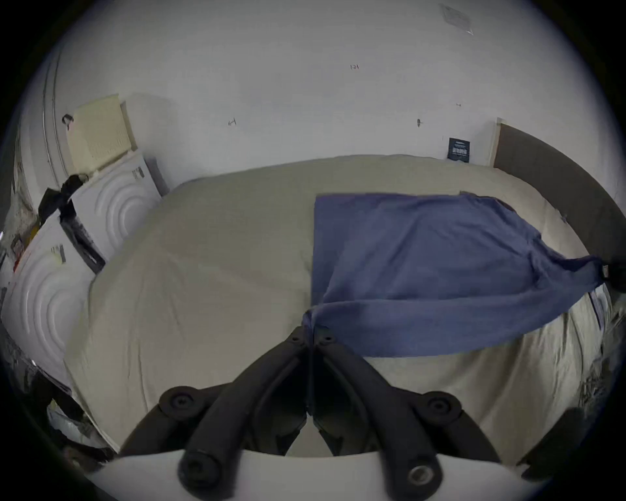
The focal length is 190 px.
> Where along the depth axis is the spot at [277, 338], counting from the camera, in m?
Depth: 0.222 metres.
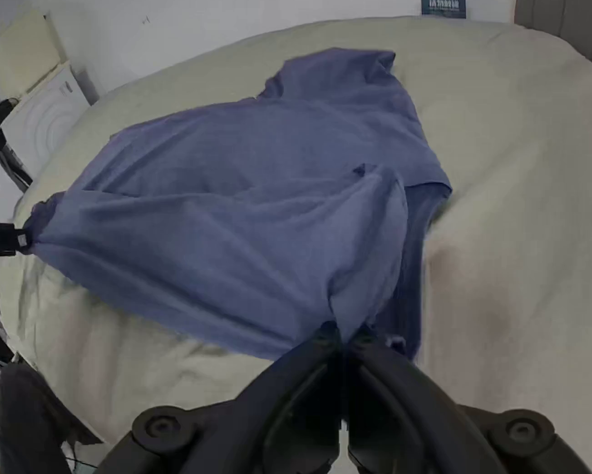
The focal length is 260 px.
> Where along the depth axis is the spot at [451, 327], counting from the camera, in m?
Depth: 0.144 metres.
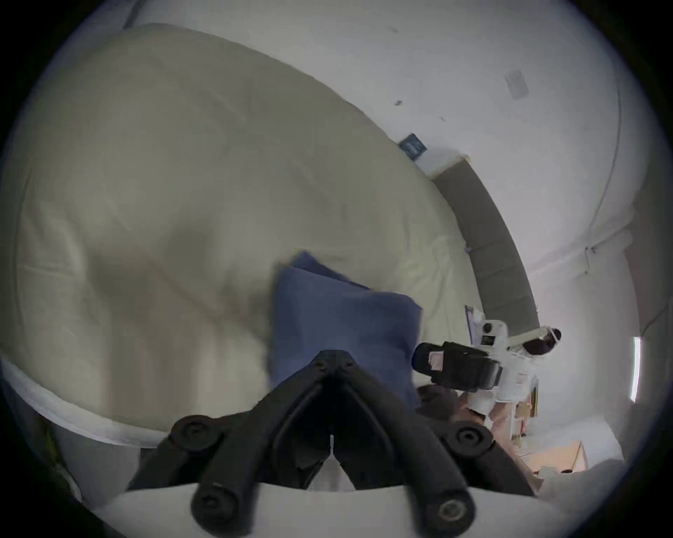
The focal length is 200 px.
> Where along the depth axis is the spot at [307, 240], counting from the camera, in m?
Depth: 0.246 metres.
